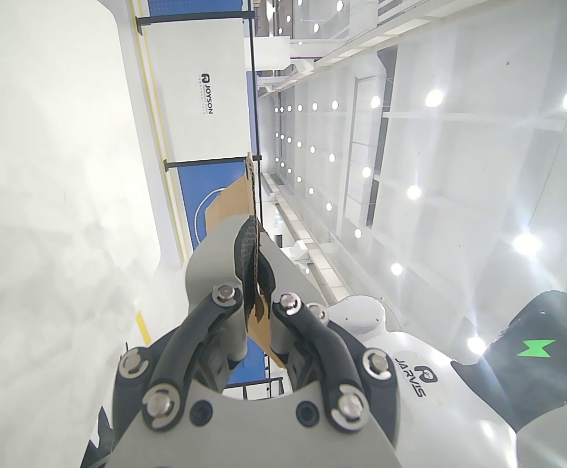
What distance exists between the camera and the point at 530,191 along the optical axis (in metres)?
3.347

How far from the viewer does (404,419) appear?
36.6 cm

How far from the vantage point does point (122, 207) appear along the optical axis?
47.5 cm

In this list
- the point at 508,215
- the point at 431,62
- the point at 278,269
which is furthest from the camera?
the point at 431,62

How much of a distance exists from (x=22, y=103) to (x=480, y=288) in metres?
5.154

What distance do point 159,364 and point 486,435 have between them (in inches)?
20.29

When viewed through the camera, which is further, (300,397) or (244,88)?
(244,88)

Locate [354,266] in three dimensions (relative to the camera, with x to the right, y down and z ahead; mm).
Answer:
(1739, 792, 6278)

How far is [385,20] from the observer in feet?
13.532

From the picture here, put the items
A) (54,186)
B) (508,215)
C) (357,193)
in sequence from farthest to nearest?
1. (357,193)
2. (508,215)
3. (54,186)

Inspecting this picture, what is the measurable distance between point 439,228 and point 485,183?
1.002 m

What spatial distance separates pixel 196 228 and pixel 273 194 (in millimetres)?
5131

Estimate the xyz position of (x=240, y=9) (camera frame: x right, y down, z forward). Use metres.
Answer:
(-0.418, -2.259, 2.398)

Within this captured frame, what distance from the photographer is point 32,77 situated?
0.243 meters

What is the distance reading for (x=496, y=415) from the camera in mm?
396

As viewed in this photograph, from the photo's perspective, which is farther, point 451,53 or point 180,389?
point 451,53

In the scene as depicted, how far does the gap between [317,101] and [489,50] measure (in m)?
4.166

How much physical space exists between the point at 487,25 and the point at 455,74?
2.233 feet

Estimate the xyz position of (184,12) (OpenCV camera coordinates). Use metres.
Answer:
(-0.979, -2.215, 2.314)

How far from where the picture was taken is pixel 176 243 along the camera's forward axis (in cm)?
316.0

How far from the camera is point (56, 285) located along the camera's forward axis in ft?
0.885

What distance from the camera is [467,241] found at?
4130mm
